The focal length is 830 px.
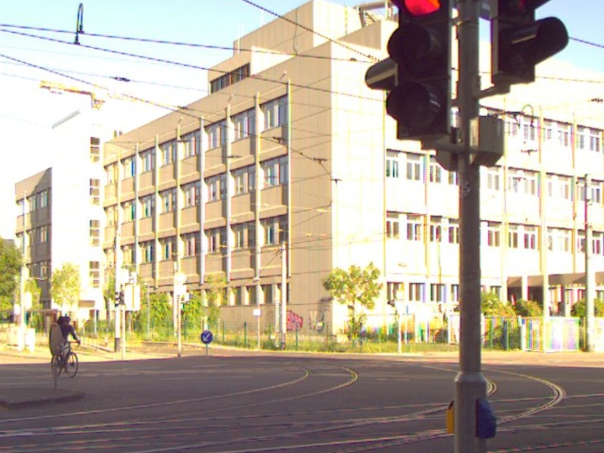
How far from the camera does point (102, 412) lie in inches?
496

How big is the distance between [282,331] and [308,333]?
9.83m

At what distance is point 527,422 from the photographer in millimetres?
12278

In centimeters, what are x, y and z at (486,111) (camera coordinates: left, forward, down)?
(-90, 440, -54)

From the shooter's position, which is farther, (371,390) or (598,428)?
(371,390)

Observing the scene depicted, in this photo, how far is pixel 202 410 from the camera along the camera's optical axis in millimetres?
13158

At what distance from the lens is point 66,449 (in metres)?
8.80

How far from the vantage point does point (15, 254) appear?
168 ft

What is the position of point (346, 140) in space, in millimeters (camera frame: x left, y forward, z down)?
(-3143, 64353, -6087)

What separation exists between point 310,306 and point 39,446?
5471cm

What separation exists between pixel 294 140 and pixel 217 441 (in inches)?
2258

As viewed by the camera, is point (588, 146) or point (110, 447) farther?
point (588, 146)

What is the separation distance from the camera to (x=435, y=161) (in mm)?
4489

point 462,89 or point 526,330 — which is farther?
point 526,330

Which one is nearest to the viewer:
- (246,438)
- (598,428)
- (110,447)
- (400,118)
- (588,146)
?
(400,118)

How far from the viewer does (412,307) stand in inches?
2243

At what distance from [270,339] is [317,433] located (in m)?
43.4

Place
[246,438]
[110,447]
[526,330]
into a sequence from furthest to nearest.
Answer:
[526,330]
[246,438]
[110,447]

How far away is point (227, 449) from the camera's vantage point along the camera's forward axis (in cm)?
914

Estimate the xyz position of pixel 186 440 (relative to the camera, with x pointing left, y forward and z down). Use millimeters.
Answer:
(1370, 9581, 2438)

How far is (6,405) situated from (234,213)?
194ft

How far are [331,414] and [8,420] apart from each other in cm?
492

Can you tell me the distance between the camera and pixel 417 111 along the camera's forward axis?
14.2ft
